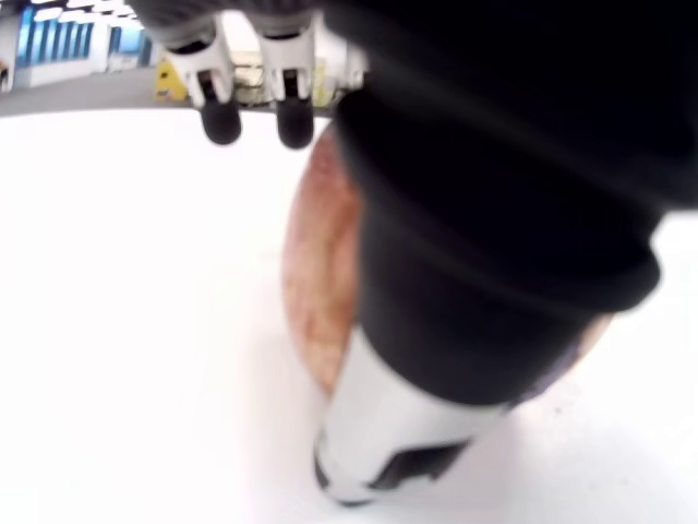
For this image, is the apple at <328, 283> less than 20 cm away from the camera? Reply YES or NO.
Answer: YES
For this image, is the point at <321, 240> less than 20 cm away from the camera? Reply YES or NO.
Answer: YES
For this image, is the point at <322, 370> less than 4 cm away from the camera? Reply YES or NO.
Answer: NO
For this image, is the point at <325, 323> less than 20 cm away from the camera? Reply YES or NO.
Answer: YES
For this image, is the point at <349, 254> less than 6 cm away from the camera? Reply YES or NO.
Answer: NO
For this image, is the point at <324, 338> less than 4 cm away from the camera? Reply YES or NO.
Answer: NO
